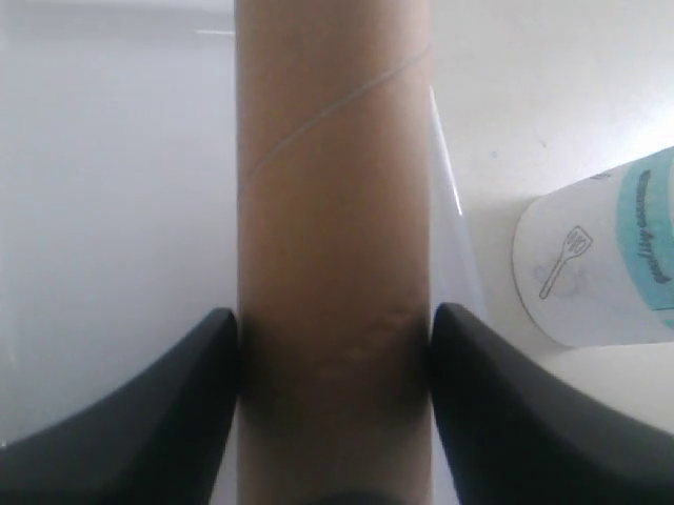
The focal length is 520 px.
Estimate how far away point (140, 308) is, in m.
0.172
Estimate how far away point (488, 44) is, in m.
0.279
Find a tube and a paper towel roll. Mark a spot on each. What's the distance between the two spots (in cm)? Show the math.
Tube: pixel (332, 210), depth: about 9.8 cm
Paper towel roll: pixel (600, 264), depth: about 21.6 cm
Gap across the image: about 11.2 cm
Depth gap = 21.6 - 9.8 = 11.8 cm
Distance = sqrt(gap across the image^2 + depth gap^2) = sqrt(11.2^2 + 11.8^2) = 16.3 cm
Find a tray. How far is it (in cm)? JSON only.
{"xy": [106, 210], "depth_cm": 17.4}
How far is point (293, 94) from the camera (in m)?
0.097
